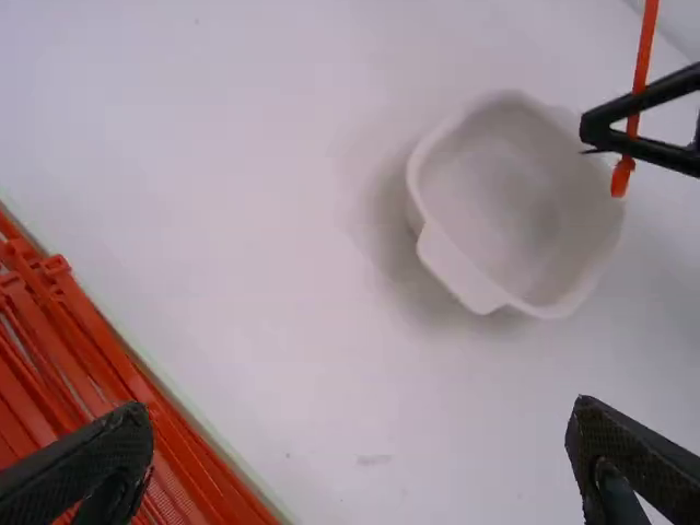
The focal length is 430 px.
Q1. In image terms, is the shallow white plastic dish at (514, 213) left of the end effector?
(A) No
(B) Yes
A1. A

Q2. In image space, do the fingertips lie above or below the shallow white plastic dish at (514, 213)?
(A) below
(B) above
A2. A

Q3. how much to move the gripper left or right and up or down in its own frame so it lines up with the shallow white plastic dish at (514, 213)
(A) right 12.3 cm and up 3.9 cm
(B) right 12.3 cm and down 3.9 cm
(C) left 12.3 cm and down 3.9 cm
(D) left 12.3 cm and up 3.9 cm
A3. B

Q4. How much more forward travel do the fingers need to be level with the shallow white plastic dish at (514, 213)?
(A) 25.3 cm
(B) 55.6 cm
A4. A

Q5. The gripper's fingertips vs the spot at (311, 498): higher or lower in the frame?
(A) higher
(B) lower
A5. A

